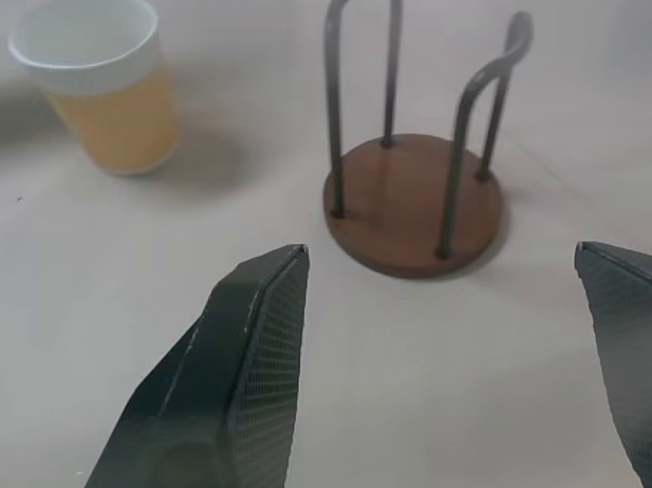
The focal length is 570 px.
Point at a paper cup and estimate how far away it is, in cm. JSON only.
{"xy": [124, 105], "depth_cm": 30.4}
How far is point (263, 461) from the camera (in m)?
0.07
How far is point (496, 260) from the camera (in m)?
0.31
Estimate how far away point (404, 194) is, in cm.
32.8
